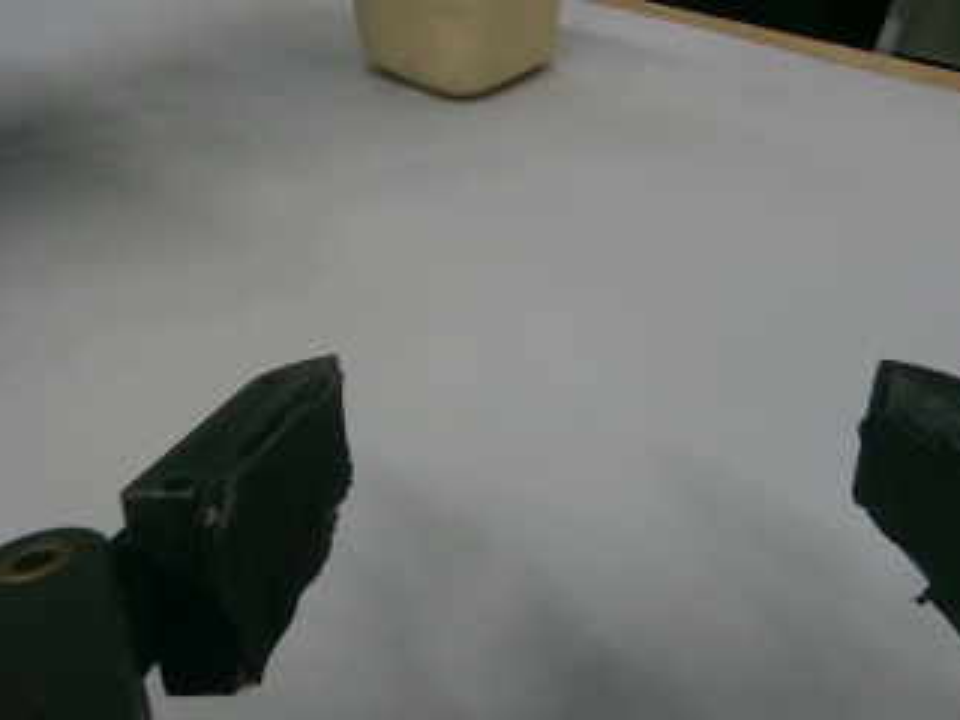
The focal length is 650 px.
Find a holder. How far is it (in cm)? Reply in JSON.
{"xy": [463, 40], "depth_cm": 28.9}
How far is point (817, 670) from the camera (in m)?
0.129
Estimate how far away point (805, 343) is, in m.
0.197
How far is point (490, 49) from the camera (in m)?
0.299
